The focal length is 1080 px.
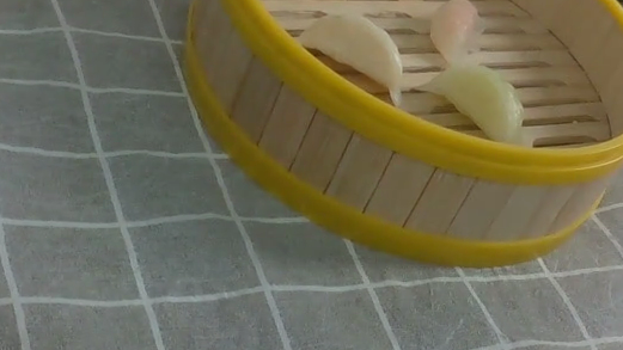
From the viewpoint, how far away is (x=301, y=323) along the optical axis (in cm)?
43.2

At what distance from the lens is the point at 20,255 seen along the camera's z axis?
0.40 m

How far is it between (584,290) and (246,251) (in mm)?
176

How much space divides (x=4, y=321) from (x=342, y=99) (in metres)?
0.15

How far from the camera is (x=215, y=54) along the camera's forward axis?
18.49 inches

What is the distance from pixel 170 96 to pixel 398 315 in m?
0.15

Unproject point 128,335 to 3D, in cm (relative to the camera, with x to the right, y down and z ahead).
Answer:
(-6.7, 5.9, 39.6)

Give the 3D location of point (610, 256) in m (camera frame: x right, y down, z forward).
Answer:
(0.152, 0.042, 0.548)

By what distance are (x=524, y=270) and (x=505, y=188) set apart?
0.09m

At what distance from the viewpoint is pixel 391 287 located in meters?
0.47

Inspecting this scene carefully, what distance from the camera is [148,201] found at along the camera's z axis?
1.476 feet

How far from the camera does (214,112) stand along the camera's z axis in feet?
1.57

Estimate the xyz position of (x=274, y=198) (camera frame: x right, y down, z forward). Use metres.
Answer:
(-0.016, 0.011, 0.474)

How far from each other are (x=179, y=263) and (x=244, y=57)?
0.294 feet

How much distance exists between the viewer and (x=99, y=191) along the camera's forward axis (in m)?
0.44

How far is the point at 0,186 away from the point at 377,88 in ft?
0.54

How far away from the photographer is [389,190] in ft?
1.42

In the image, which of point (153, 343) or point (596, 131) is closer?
point (153, 343)

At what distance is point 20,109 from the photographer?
460 mm
